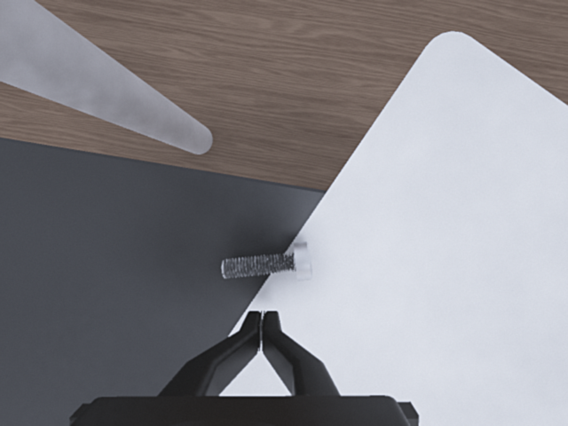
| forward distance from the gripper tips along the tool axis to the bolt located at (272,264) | 0.9 centimetres |
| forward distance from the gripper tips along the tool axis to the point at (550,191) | 1.7 centimetres |
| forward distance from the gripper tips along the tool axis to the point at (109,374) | 3.1 centimetres |
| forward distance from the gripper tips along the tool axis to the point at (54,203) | 3.0 centimetres |
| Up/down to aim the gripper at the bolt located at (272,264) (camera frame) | Up |
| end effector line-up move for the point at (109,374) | Left: 10.9 centimetres, then down: 5.2 centimetres |
